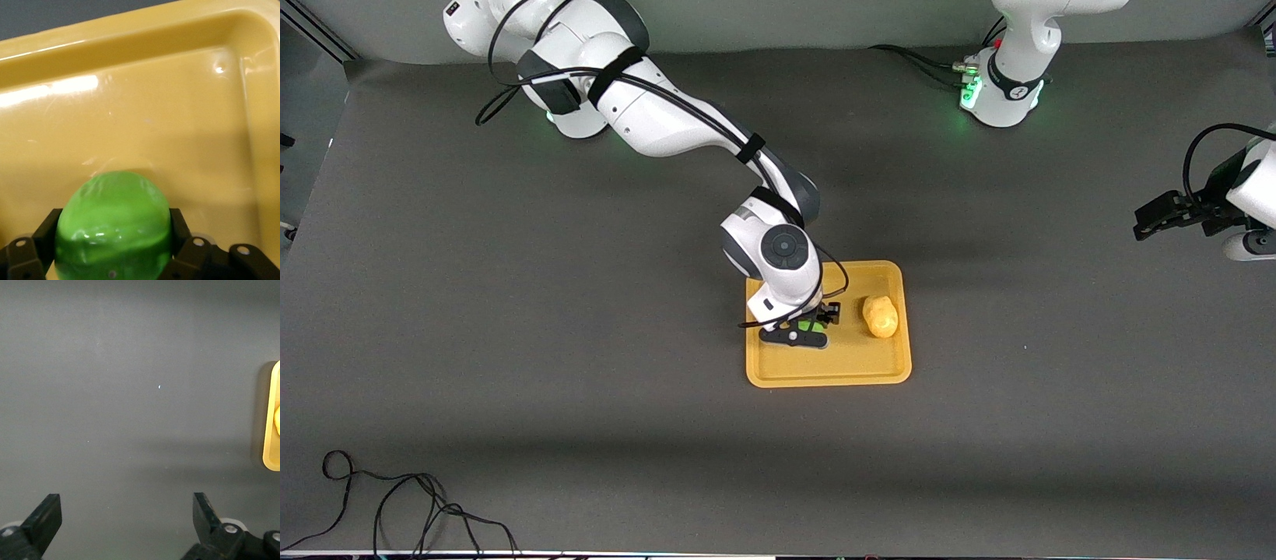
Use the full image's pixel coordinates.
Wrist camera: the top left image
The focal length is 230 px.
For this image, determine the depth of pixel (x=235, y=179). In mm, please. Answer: Approximately 177 millimetres.
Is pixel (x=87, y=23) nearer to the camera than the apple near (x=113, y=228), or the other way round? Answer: The apple near (x=113, y=228) is in front.
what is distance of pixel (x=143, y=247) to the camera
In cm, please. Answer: 11.5 centimetres from the camera.
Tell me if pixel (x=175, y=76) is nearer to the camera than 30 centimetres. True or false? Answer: True
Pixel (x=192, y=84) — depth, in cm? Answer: Somewhere near 17.1 centimetres.
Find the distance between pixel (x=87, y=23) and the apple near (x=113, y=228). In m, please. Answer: Just about 0.123 metres.
